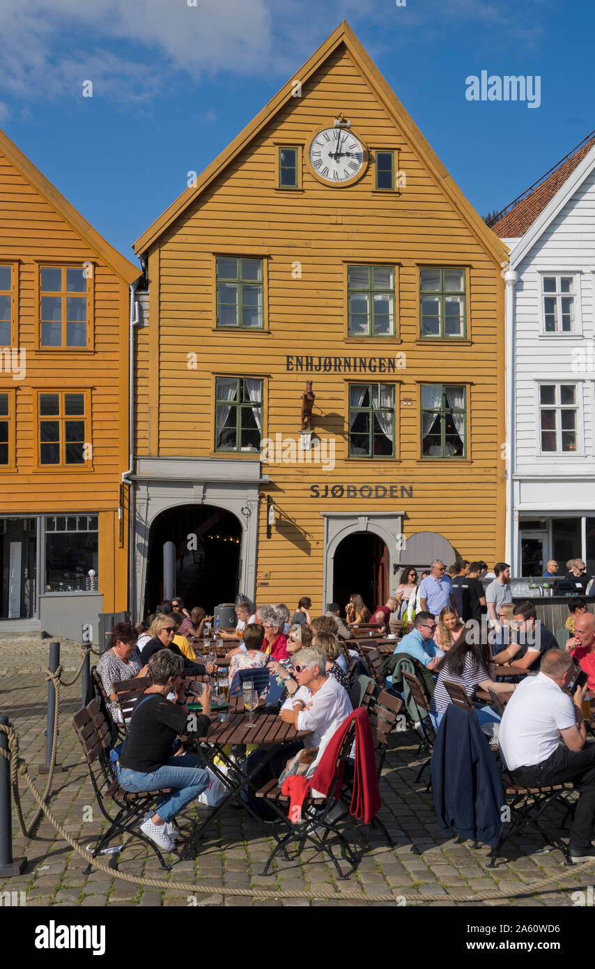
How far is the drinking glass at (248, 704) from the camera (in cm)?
740.2
